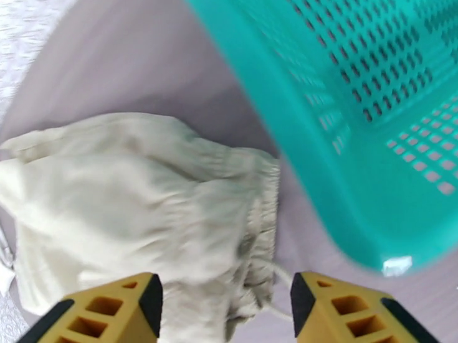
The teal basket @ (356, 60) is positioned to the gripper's right.
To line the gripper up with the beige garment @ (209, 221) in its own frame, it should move 1.6 cm left and 2.1 cm down.
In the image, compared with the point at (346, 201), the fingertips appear lower.
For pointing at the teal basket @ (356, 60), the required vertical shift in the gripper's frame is up.
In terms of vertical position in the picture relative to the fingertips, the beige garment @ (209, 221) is further up.
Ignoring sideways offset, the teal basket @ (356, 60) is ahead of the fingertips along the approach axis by 11.4 cm.
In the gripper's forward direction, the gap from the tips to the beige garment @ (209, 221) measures 6.3 cm.
